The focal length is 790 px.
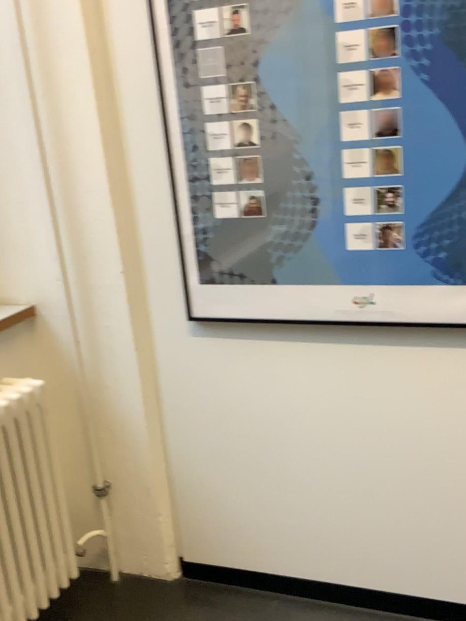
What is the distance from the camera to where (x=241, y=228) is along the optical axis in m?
1.94

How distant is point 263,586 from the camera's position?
2265 millimetres

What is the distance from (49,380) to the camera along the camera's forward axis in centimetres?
227

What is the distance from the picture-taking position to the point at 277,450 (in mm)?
2108

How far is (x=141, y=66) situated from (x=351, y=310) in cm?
78

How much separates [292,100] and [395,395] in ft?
2.45

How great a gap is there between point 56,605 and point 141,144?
1.33m

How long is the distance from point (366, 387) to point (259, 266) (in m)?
0.40

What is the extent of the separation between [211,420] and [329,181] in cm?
75

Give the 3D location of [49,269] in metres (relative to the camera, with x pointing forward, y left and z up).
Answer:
(2.21, 0.51, 0.11)

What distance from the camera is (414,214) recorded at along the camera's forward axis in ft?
5.80

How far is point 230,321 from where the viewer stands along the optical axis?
2.04 m

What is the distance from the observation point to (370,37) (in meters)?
1.69

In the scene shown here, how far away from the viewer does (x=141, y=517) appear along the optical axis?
2.34 metres

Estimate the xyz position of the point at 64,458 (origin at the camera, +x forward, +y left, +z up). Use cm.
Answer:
(229, 49, -43)

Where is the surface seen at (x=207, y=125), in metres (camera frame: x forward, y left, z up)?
(1.90, 0.06, 0.44)

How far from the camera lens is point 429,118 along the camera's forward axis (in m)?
1.69

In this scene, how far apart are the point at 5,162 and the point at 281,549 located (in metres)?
1.31
